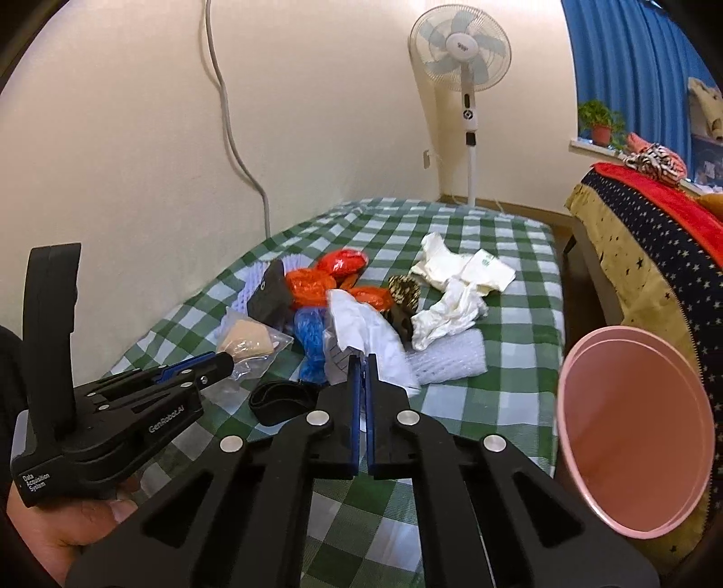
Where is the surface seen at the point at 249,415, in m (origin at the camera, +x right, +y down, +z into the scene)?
(-0.096, 0.102, 0.210)

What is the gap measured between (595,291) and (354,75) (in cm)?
114.2

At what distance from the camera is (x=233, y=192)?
15.71 inches

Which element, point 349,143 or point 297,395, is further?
point 349,143

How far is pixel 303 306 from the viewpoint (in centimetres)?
25.7

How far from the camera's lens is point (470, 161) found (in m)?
1.14

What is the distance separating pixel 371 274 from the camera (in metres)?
0.37

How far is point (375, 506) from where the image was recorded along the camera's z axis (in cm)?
14.0

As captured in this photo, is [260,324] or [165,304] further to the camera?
[165,304]

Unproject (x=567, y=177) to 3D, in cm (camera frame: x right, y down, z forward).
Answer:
(111.0, -64.6, 108.5)

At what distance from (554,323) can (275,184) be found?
0.49 metres

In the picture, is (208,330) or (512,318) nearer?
(512,318)

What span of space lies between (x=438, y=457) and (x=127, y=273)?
397 millimetres

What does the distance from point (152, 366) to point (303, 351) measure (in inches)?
7.53

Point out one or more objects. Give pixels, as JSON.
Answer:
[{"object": "pink bin", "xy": [633, 425]}, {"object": "crumpled printed paper", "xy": [366, 334]}]

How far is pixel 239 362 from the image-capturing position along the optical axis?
20.0cm

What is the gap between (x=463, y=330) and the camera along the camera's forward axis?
23.8 cm

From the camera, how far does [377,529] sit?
0.413 feet
